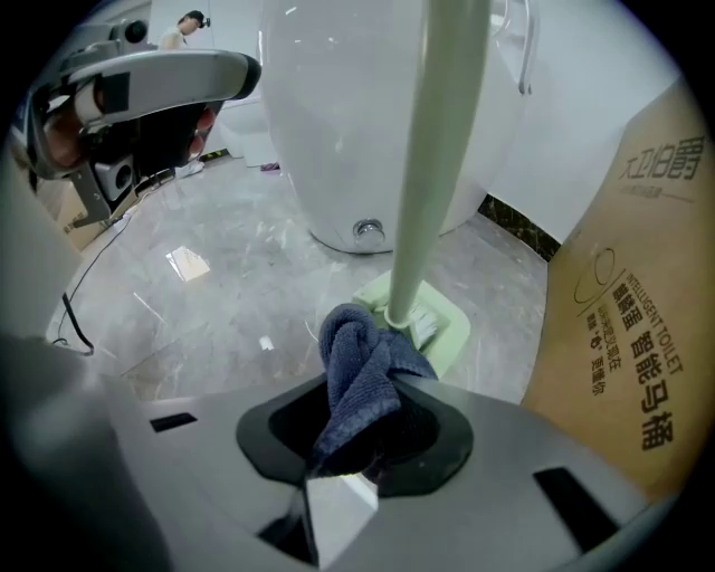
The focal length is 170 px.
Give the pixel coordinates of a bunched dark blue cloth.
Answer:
(361, 363)

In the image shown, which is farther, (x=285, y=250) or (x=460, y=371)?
(x=285, y=250)

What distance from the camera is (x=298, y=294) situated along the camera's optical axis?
267 mm

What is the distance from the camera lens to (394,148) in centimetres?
18.1

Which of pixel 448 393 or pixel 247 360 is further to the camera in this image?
pixel 247 360

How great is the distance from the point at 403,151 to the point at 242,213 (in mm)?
477

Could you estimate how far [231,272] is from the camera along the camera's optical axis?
282mm

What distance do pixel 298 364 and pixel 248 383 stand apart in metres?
0.069

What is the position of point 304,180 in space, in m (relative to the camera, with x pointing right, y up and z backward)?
(-0.085, 0.168, -0.233)

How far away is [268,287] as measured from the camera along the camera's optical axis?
269 mm

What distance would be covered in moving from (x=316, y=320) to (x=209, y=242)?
360 millimetres

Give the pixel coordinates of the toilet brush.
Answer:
[440,144]

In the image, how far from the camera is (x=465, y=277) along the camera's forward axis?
335 millimetres

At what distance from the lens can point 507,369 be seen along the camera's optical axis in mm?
206

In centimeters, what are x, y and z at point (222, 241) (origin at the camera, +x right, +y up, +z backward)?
(-33.0, 11.1, -33.9)

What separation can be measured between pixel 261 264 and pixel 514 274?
626 mm

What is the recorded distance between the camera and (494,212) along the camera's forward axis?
58.8cm

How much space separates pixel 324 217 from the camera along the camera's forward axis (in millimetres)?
286

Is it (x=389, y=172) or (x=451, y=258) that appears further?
(x=451, y=258)
